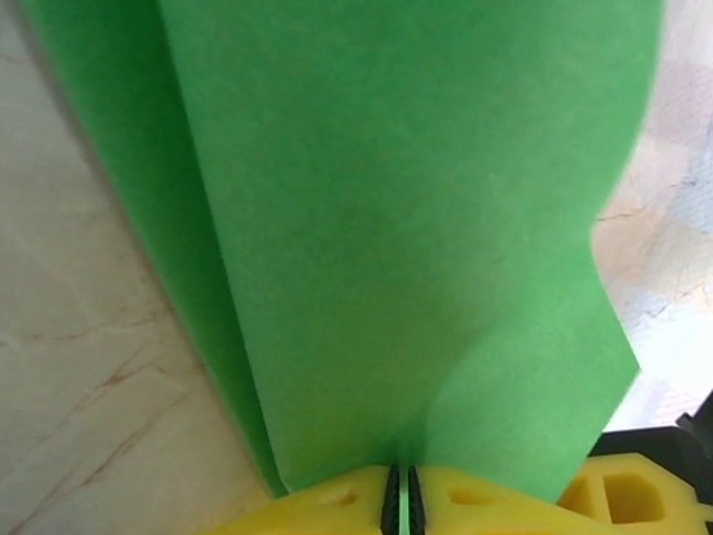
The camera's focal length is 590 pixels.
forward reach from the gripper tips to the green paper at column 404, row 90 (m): 0.006
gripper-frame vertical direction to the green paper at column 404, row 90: up
